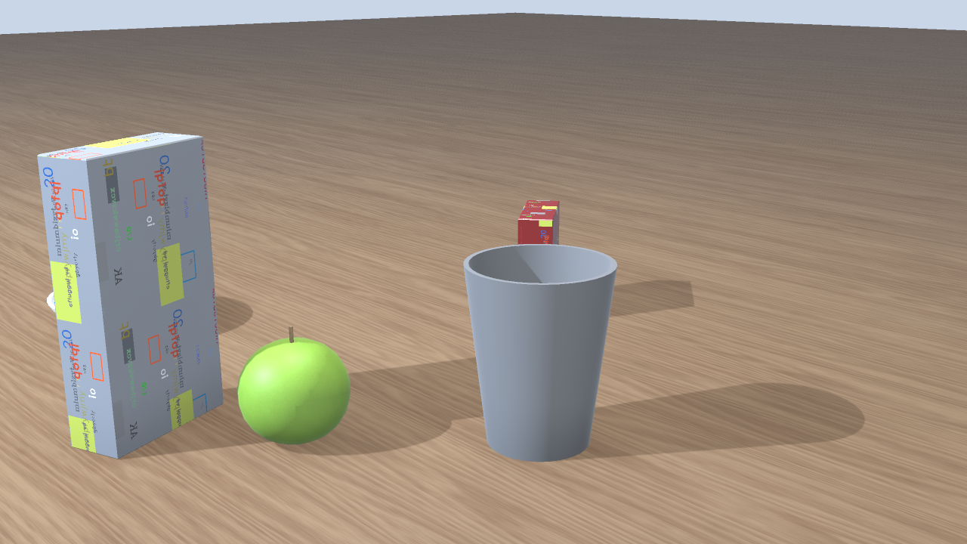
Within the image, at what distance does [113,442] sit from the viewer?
63.9 centimetres

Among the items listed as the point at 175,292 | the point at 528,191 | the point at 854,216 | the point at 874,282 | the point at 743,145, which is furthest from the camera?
the point at 743,145

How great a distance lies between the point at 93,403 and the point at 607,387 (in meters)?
0.34

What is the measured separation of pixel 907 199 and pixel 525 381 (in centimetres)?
90.0

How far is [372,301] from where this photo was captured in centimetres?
94.2

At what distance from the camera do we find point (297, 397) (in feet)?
2.06

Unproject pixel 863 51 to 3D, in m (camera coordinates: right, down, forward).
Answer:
(1.299, -0.752, 3.665)

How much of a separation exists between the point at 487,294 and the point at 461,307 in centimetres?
31.8

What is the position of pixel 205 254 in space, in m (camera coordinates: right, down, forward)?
(-0.178, -0.011, 0.687)

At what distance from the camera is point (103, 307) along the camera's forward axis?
61.6 centimetres

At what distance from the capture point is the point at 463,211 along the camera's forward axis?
1.29 metres

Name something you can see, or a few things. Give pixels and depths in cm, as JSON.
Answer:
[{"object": "box", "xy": [132, 287], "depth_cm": 63.4}]

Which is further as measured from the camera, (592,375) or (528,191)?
(528,191)

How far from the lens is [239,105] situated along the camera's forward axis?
2296mm

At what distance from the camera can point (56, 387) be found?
2.466 ft

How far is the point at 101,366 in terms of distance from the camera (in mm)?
627

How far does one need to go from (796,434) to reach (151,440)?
402mm
